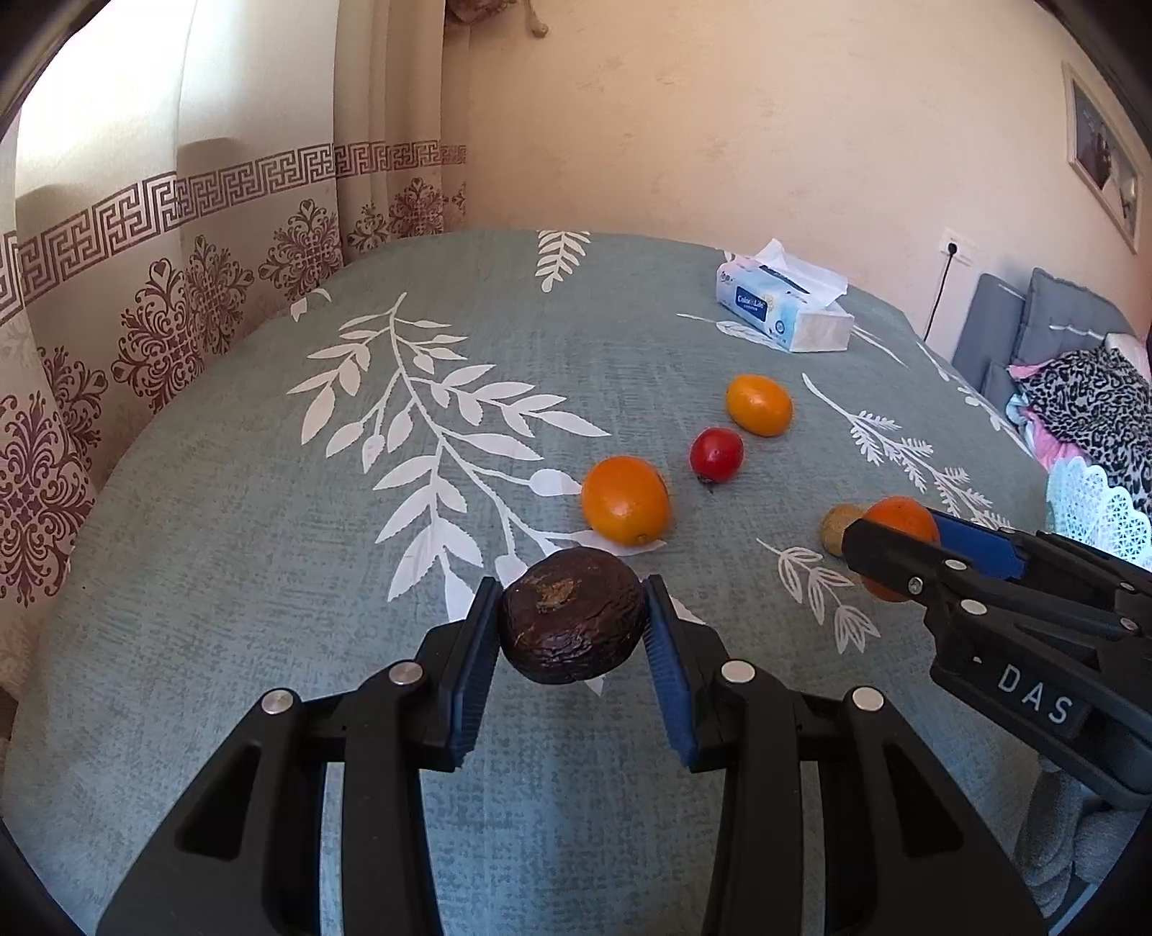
Input: Smaller in real life: the orange near x=626, y=505 or the red tomato-like fruit near x=718, y=450?
Output: the red tomato-like fruit
Input: Given the location of the dark brown wrinkled fruit near x=574, y=615, what camera-frame translation (left/right, up/down, forward/back) would bring the red tomato-like fruit near x=718, y=450 to it?
Output: 73 mm to the left / 46 mm down / 113 mm back
Input: The dark brown wrinkled fruit near x=574, y=615 is fixed in place. Closer to the camera or farther from it: which way does the orange near x=626, y=505 have to go to reach it?
Output: closer
